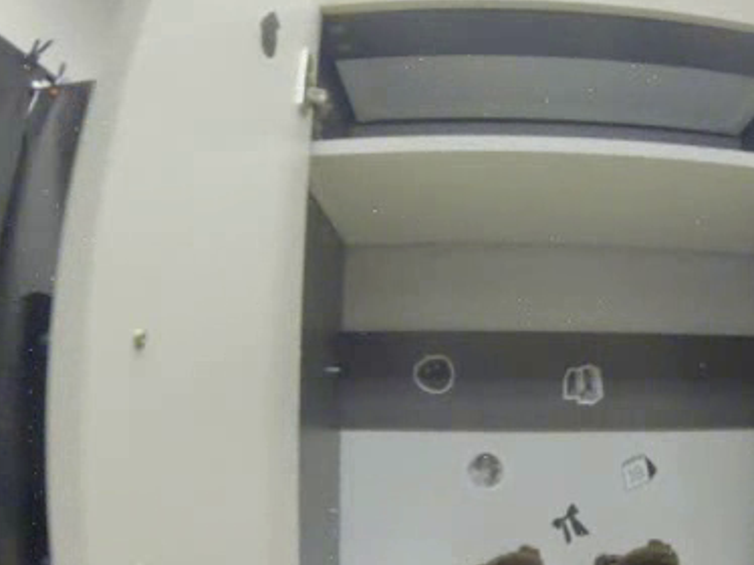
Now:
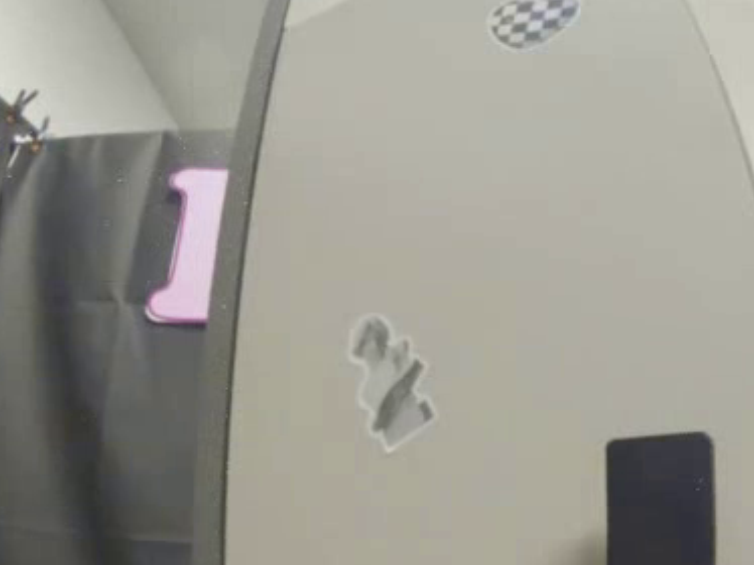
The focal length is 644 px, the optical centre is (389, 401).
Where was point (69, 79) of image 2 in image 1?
[81, 25]
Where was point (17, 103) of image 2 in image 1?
[33, 52]
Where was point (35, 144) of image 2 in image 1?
[53, 88]
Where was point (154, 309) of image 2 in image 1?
hidden
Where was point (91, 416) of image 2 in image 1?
hidden
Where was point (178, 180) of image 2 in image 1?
hidden
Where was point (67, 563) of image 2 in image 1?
hidden
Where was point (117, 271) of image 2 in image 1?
hidden
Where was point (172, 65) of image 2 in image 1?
hidden
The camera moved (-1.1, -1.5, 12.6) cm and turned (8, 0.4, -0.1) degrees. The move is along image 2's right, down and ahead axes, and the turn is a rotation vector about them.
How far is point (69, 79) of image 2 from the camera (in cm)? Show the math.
In image 1: (81, 25)
Lens distortion: too large to triangulate
Depth by eye ≈ 175.5 cm
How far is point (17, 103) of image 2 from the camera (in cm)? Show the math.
In image 1: (33, 52)
Lens distortion: too large to triangulate
Depth by eye ≈ 111.1 cm
